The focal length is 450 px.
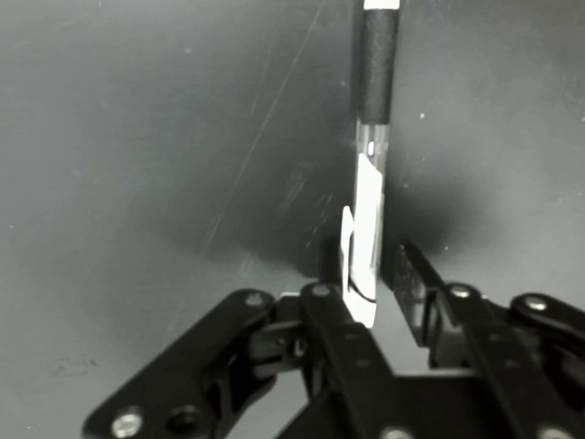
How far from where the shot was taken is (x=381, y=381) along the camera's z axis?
0.08 meters

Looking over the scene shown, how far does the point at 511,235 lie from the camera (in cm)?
17.2

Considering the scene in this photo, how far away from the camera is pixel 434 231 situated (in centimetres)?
17.0

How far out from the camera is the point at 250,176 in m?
0.16

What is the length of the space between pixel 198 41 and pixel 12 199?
0.09 meters

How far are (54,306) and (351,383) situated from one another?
0.14 metres

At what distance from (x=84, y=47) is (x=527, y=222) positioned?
0.17 metres

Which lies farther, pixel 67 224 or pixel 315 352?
pixel 67 224

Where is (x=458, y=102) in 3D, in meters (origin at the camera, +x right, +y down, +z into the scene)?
(0.057, -0.040, 0.155)

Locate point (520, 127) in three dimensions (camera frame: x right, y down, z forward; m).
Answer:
(0.081, -0.032, 0.159)

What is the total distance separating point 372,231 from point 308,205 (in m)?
0.03

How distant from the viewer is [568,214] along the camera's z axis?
0.17 metres

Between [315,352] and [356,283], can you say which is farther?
[356,283]

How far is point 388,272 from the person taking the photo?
17.5 cm

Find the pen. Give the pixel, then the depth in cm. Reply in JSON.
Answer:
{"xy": [379, 67], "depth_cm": 14.4}

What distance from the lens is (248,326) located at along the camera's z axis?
0.360 feet

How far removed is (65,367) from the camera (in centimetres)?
18.2
